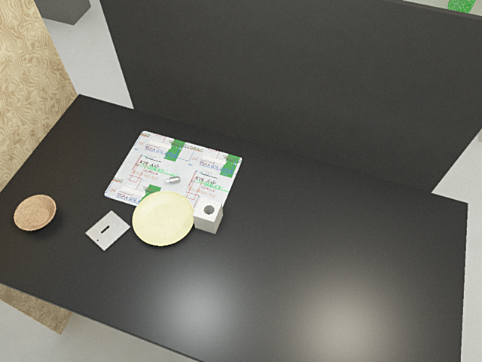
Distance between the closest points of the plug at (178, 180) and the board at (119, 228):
171 millimetres
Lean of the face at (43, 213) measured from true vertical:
89°
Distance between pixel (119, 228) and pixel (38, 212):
255 millimetres
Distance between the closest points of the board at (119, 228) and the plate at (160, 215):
14 millimetres
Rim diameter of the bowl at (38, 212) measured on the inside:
108 millimetres
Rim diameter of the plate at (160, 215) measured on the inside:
173 millimetres
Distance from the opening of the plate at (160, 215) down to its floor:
21 millimetres
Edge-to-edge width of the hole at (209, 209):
31 millimetres
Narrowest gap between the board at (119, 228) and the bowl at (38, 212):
104 millimetres
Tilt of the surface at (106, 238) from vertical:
90°
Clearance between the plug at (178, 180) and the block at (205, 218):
119 millimetres
